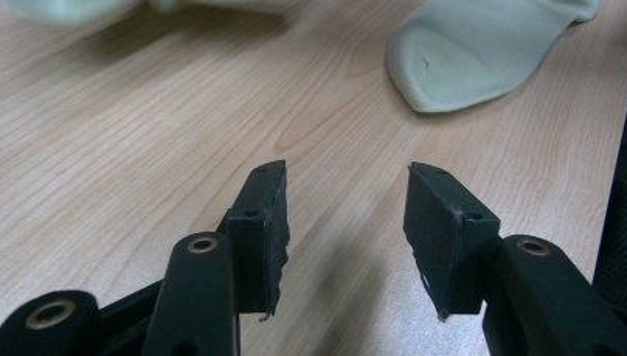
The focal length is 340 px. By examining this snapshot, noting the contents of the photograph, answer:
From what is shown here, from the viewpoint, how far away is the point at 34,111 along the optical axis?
14.5cm

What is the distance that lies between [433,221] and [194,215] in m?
0.084

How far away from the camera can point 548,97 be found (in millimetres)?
173

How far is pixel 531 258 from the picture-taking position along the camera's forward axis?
0.063 meters

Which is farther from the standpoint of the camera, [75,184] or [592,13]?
[592,13]

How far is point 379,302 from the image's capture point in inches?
4.36

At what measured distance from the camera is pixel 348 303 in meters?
0.110

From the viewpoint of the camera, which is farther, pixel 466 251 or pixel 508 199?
pixel 508 199

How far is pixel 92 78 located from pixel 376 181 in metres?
0.139

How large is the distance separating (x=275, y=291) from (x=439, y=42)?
0.162 meters

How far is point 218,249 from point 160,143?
8.9 cm

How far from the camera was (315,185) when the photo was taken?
134 millimetres

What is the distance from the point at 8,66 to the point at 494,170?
0.744ft

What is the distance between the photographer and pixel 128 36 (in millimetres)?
176

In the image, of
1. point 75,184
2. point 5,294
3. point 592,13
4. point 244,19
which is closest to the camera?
point 5,294

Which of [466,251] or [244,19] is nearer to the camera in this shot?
[466,251]

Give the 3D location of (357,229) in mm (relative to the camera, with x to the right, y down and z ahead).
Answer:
(16, 19, 125)

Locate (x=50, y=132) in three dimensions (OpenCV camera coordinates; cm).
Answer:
(-10.8, -1.9, 13.9)

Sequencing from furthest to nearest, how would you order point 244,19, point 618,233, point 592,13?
point 592,13 > point 244,19 > point 618,233

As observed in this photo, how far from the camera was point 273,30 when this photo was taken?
0.188 meters

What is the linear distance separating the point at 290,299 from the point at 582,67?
0.208 meters

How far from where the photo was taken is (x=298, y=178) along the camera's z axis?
13.5 cm

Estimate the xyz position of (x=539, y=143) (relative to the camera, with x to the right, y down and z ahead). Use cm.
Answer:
(10.5, -1.6, 15.5)
